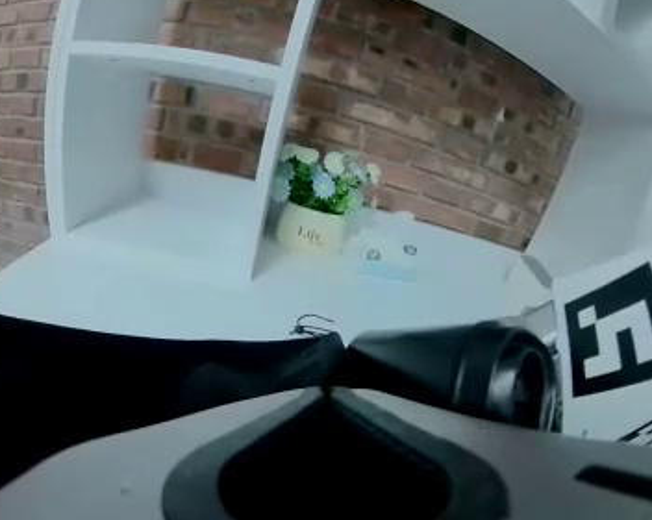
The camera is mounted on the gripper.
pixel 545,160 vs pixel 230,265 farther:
Pixel 545,160
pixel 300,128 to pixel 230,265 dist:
34.9 cm
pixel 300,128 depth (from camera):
55.8 cm
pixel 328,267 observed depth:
45.8 cm
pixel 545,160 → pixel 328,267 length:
69.9 cm
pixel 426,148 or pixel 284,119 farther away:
Pixel 426,148
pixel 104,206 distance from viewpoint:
38.1 cm
